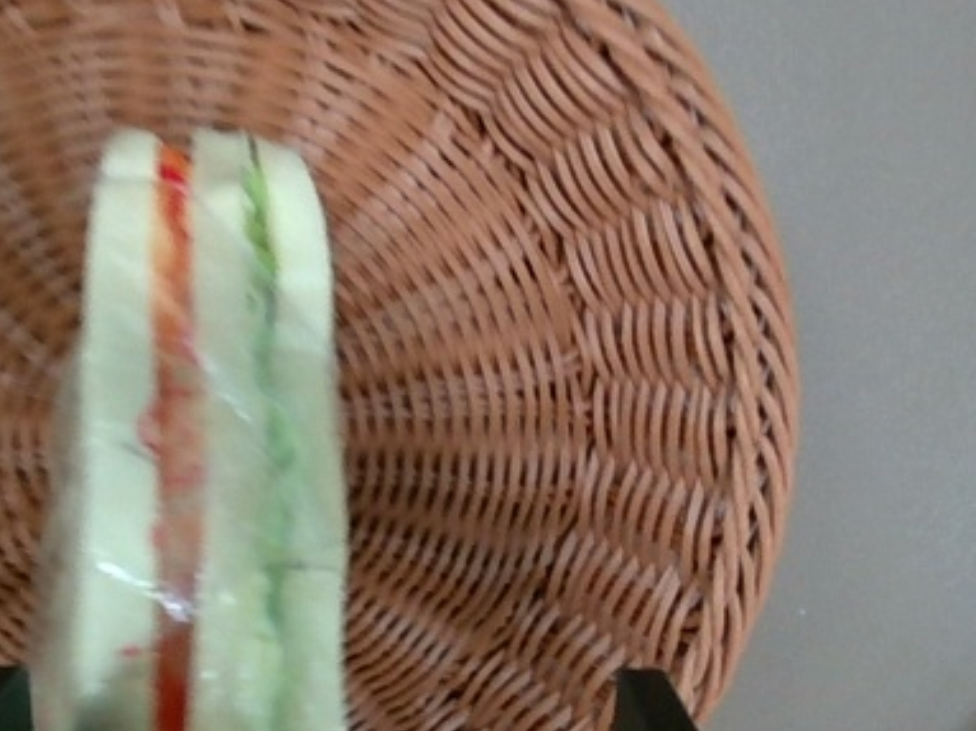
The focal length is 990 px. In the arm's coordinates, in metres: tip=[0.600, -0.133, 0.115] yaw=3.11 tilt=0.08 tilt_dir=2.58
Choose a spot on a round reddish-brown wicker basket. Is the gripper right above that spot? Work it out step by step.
Round reddish-brown wicker basket: pixel (577, 383)
Spot straight below the gripper: (330, 651)
Offset right in the image: about 0.066 m
Offset up in the image: about 0.026 m
Image right, in the arm's axes = (cos(yaw), sin(yaw)) = (cos(3.11), sin(3.11)) = (-1.000, 0.032)
Image up, in the arm's axes = (-sin(yaw), cos(yaw)) = (-0.032, -1.000)
Move = offset right * image right + offset up * image up = 0.066 * (-1.000, 0.032) + 0.026 * (-0.032, -1.000) = (-0.067, -0.024) m
Goal = tip + move = (0.600, -0.133) + (-0.067, -0.024) = (0.533, -0.157) m
Length of the move = sqrt((-0.067)^2 + (-0.024)^2) = 0.071 m
Lined up (within 0.02 m)? 0.071 >= 0.02, so no
